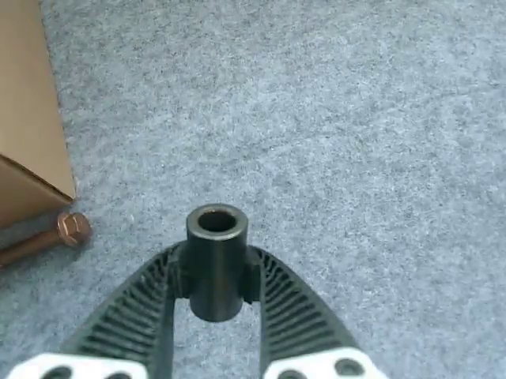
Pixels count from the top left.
1. What's the black sleeve's width, in centimeters? Tell me briefly.
1.9 centimetres
2. Estimate the camera's range to the loose bolt. Measure in centimeters. Tell me briefly.
Maybe 18.9 centimetres.
3. In this picture, how far from the camera is the black sleeve, in centimeters? Tell me briefly.
I'd say 10.9 centimetres.
4. Whats the length of the black sleeve
Measure in centimeters. Tell me briefly.
Looks like 4.0 centimetres.
